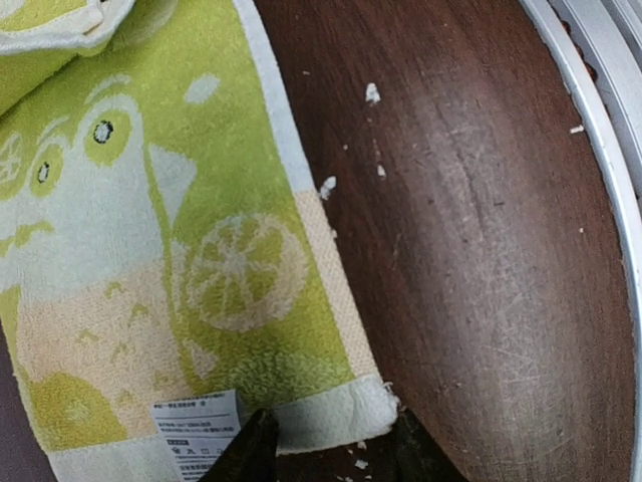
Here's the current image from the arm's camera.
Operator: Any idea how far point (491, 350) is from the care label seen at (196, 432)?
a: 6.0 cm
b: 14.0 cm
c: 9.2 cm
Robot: c
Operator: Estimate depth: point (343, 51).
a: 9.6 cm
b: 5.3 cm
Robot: a
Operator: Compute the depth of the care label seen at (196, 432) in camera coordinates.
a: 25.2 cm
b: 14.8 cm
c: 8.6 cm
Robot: c
